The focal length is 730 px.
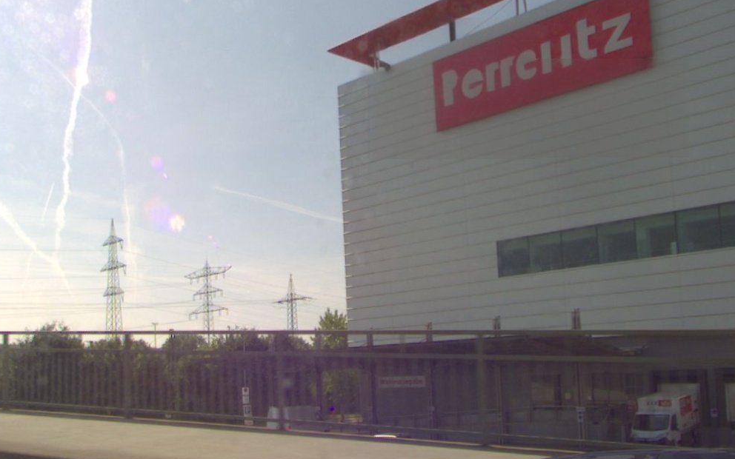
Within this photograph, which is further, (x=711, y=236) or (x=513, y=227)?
(x=513, y=227)

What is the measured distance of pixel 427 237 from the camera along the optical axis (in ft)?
181

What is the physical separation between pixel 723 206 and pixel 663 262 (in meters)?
4.16

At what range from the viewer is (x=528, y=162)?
51226mm

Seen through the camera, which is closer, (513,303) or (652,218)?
(652,218)

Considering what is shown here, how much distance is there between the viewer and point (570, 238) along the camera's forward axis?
49.9 metres

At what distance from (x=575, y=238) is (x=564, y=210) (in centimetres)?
188

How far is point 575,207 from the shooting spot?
1927 inches

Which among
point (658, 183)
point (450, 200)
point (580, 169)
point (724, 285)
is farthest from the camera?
point (450, 200)

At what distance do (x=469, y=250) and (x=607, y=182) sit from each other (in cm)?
992

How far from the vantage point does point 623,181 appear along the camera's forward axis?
4742cm

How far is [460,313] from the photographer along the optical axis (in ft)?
173

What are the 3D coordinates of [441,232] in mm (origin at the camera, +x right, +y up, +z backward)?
(5175, -307, -54648)

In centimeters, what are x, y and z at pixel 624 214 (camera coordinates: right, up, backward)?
(1524, 68, -4708)

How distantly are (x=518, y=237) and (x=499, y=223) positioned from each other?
1760 mm

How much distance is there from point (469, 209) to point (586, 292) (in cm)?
1005

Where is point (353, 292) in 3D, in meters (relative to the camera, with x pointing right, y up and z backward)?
(-1.23, -4.92, -58.74)

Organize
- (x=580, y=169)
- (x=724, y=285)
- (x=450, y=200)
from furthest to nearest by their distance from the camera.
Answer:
(x=450, y=200)
(x=580, y=169)
(x=724, y=285)

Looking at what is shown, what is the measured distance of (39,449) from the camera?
22.0ft

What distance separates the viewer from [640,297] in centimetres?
4580

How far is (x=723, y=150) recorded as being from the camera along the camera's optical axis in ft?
146

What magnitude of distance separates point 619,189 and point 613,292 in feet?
19.8
